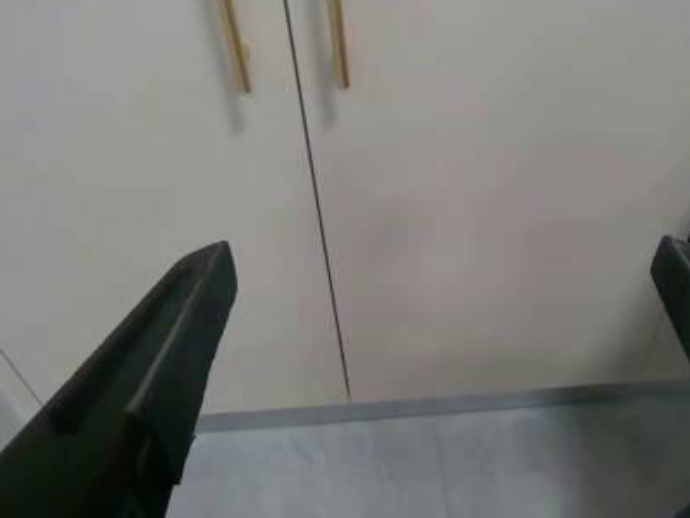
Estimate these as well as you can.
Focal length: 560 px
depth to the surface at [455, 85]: 47 centimeters
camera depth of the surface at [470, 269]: 59 centimeters
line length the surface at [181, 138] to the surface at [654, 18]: 40 centimeters
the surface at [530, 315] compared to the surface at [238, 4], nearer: the surface at [238, 4]
